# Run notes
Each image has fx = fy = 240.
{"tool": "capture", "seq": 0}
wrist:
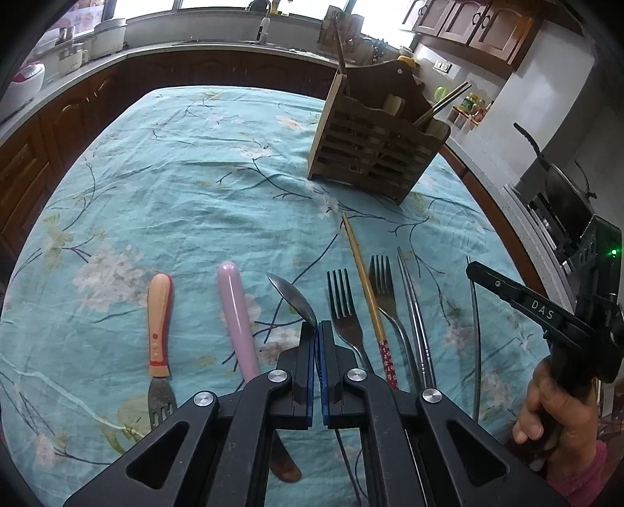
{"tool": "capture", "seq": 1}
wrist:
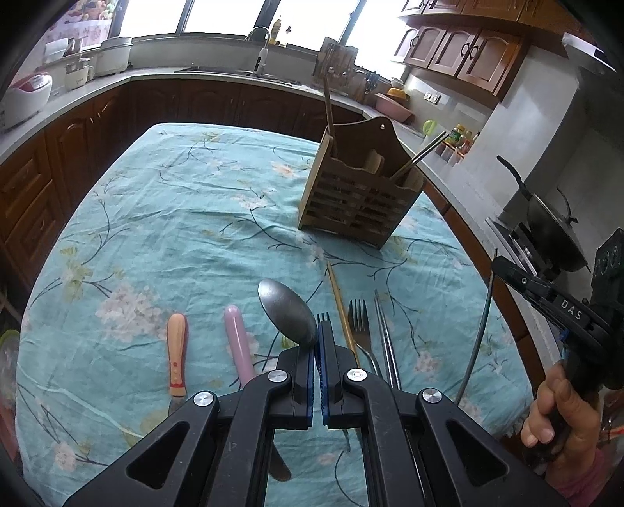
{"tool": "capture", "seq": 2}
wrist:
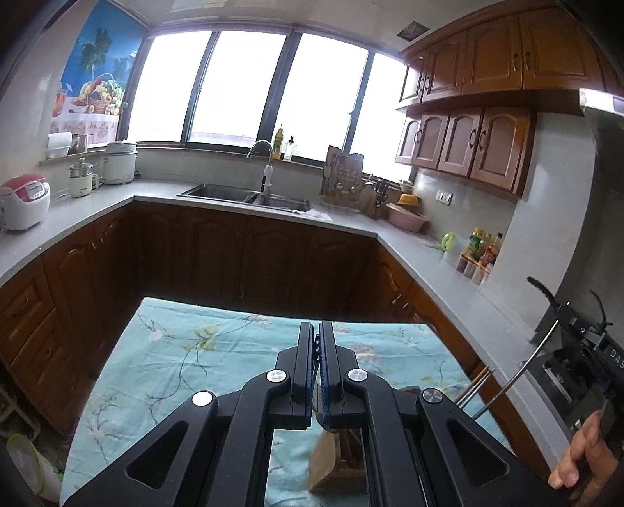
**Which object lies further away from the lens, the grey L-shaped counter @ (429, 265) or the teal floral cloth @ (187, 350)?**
That's the grey L-shaped counter.

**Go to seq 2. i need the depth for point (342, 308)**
Close to 154.2 cm.

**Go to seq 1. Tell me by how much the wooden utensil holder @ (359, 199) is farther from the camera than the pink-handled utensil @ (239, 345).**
11.1 cm.

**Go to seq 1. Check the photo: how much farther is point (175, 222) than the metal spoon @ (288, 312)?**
Looks like 17.6 cm.

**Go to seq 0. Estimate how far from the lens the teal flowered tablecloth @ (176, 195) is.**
The teal flowered tablecloth @ (176, 195) sits about 21.1 cm away.

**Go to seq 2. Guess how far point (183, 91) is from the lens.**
134.7 cm from the camera.

